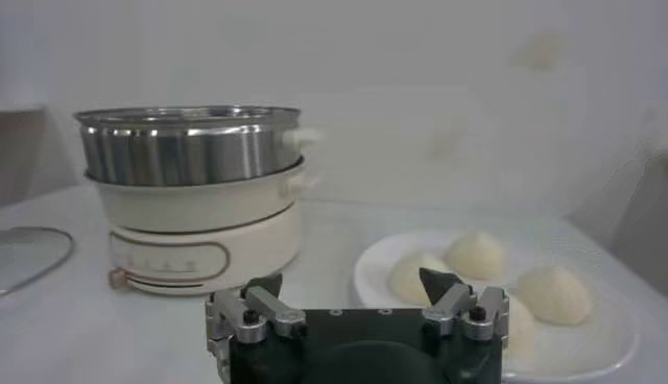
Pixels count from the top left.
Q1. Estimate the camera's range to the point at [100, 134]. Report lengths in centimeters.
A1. Close to 37.7 cm.

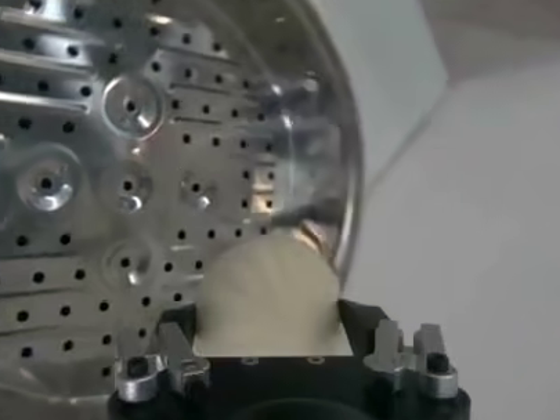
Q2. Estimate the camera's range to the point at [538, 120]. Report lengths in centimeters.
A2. Close to 61.6 cm.

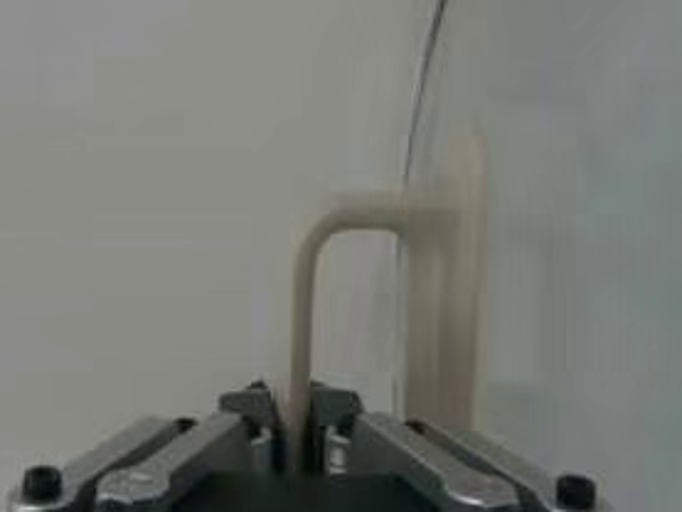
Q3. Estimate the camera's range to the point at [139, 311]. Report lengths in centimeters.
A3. Close to 60.3 cm.

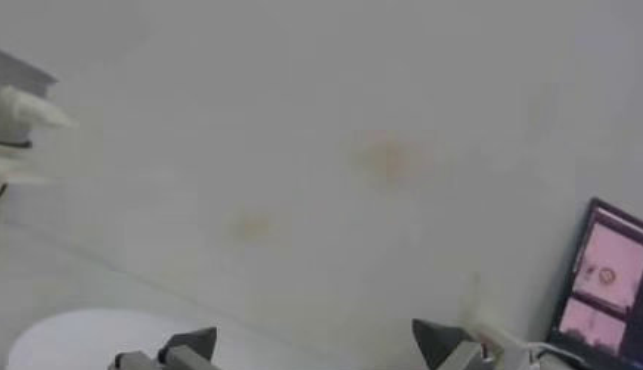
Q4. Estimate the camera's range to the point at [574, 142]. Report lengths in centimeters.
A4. Close to 81.0 cm.

